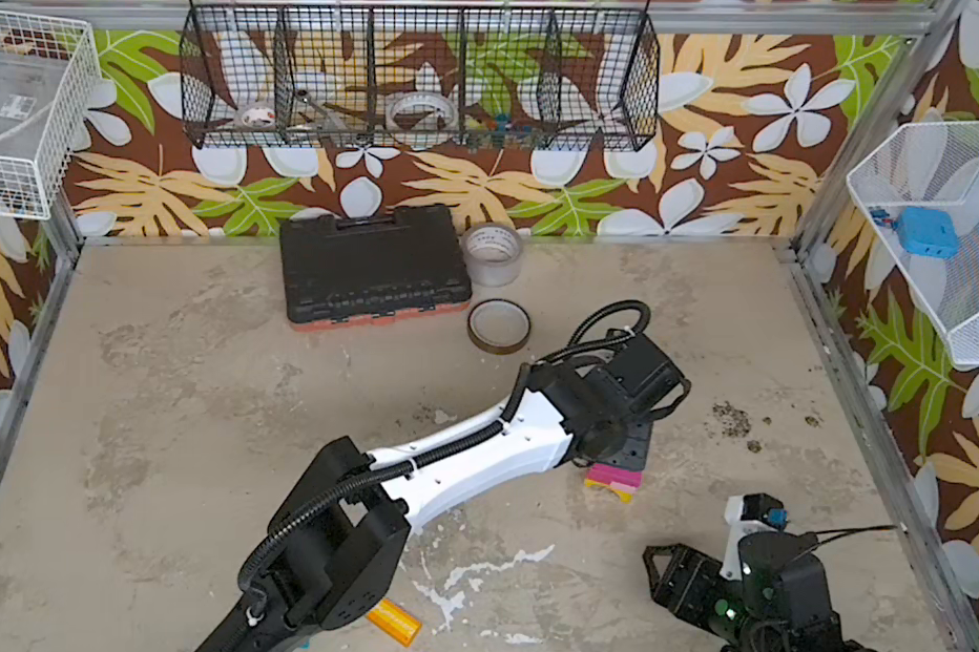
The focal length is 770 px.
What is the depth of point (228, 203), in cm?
121.0
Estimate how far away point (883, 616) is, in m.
0.86
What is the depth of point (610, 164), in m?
1.16
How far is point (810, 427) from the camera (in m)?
1.02
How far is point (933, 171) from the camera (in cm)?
97.5
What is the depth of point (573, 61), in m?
0.99
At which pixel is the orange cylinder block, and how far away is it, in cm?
(400, 626), 84.6 cm
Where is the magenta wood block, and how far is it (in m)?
(628, 480), 0.914 m
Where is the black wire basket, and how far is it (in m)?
(412, 62), 0.987 m
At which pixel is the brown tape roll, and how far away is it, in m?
(496, 327), 1.111 m
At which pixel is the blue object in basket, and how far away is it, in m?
(928, 230), 0.873 m
